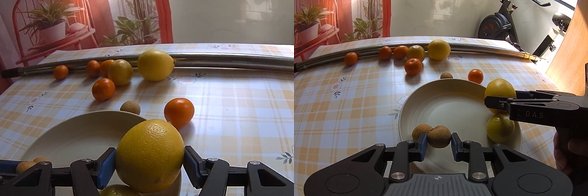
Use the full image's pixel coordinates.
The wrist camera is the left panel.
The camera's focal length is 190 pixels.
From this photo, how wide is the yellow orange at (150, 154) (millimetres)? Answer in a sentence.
The span of the yellow orange at (150, 154) from edge to edge is 46 millimetres.

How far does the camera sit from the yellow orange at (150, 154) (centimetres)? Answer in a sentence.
Seen from the camera, the yellow orange at (150, 154) lies at a depth of 11.6 centimetres.

